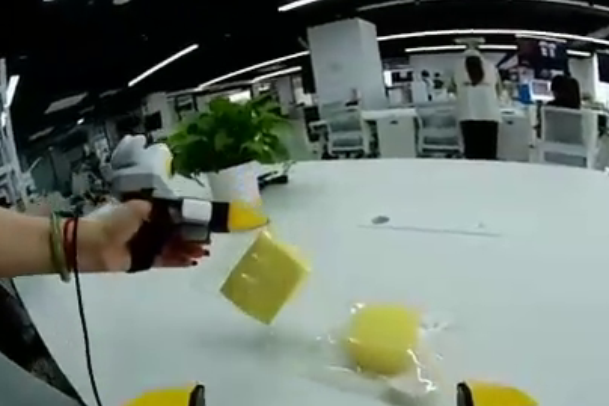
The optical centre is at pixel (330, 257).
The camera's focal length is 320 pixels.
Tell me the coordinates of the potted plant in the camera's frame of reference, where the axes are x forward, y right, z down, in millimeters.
[748, -266, -277]
